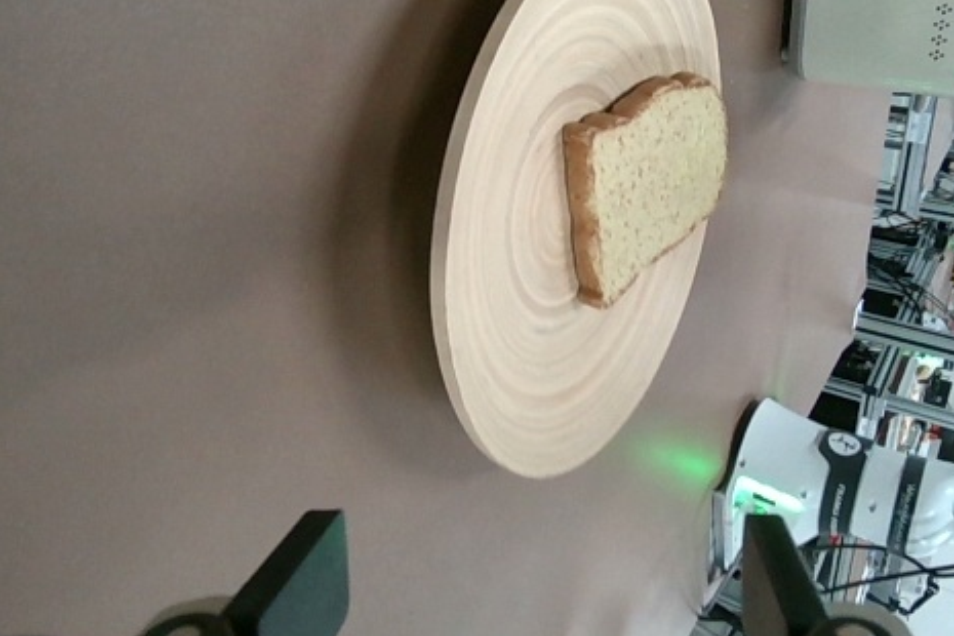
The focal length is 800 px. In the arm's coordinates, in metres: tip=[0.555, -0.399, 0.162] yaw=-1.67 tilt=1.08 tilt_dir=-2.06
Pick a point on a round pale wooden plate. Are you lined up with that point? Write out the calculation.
Round pale wooden plate: pixel (548, 374)
Spot straight below the gripper: (87, 367)
Error right in the image ≈ 0.216 m
Error up in the image ≈ -0.114 m
Image right, in the arm's axes = (cos(yaw), sin(yaw)) = (cos(-1.67), sin(-1.67)) = (-0.099, -0.995)
Image up, in the arm's axes = (-sin(yaw), cos(yaw)) = (0.995, -0.099)
Move = error right × image right + error up × image up = 0.216 × (-0.099, -0.995) + (-0.114) × (0.995, -0.099) = (-0.135, -0.204) m
New position = tip + move = (0.555, -0.399) + (-0.135, -0.204) = (0.420, -0.603) m
Length of the move = √((-0.135)² + (-0.204)²) = 0.245 m
Lined up (within 0.02 m)? 0.245 ≥ 0.02, so no
